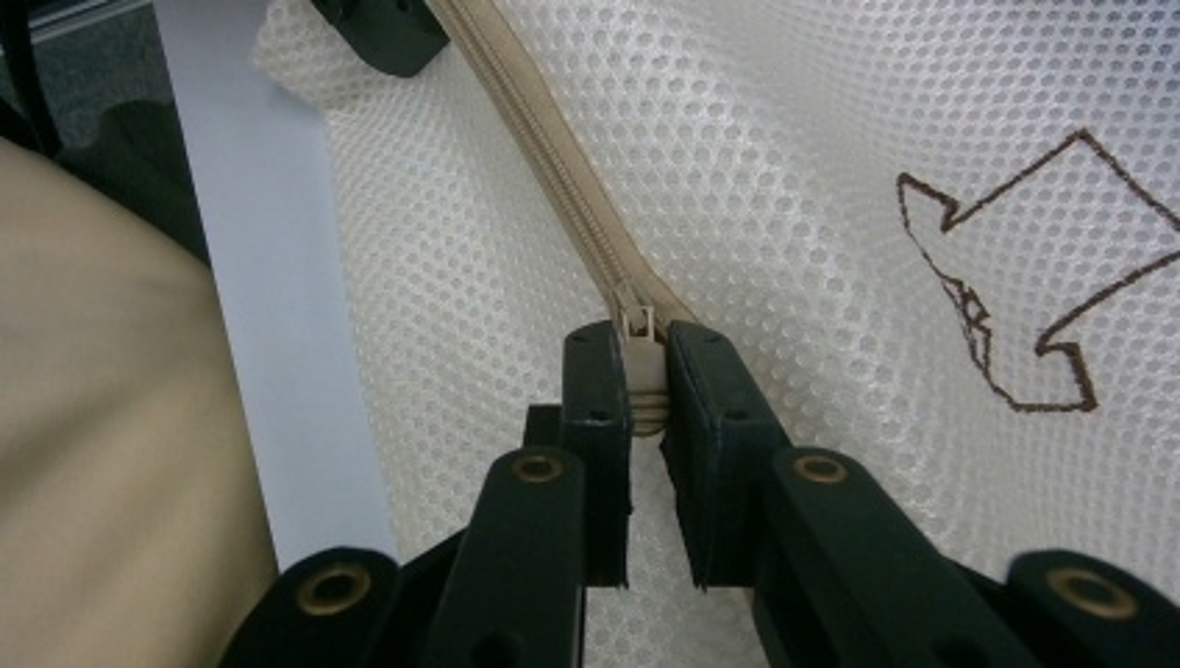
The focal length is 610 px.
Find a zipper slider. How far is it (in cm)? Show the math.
Position in the image: (644, 366)
Opposite edges: (632, 286), (654, 432)
Size in pixels = √((654 - 632)² + (432 - 286)²) = 148 px
Actual size ≈ 2.3 cm
Distance from the camera = focal length × actual size / size in pixels = 610 × 2.3 / 148 = 9.5 cm
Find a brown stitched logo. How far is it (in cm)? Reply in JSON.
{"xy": [989, 315], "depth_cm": 13.9}
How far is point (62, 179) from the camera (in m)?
0.218
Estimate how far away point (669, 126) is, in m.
0.117
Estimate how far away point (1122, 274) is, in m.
0.132
